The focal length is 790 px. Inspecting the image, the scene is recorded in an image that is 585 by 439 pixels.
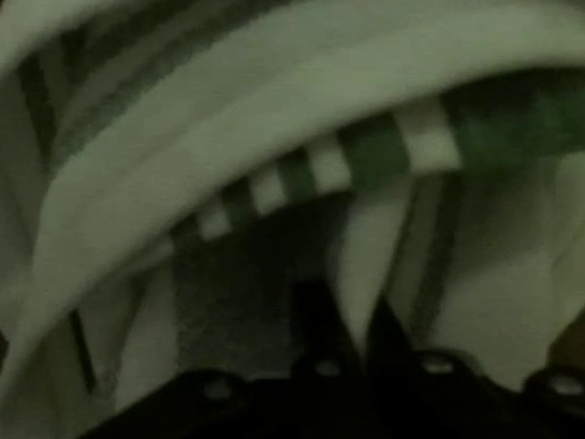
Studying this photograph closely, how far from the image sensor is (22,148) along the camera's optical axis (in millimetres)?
160

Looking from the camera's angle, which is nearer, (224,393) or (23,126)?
(224,393)

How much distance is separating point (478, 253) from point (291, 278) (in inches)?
1.47

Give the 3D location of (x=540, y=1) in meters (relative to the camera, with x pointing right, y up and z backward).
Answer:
(0.042, 0.038, -0.143)

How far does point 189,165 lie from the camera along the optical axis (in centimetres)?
14.0

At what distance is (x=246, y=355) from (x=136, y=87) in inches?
2.24

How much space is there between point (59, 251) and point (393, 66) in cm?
7.0

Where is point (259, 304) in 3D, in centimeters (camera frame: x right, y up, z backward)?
(-0.7, -1.7, -15.7)

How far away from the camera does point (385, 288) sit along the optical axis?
0.526 ft

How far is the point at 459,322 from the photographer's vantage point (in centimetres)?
16.2

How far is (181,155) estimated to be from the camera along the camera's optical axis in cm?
14.1

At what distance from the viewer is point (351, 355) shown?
0.134 meters

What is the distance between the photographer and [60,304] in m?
0.147

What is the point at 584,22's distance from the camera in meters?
0.146

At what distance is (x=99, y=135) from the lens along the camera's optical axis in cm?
14.7

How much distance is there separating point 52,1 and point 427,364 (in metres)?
0.091

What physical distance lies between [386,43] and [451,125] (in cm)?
1.8

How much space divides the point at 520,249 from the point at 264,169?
0.185 ft

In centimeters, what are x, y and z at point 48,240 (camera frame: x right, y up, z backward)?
(-4.8, -0.4, -15.0)

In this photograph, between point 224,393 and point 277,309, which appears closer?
point 224,393
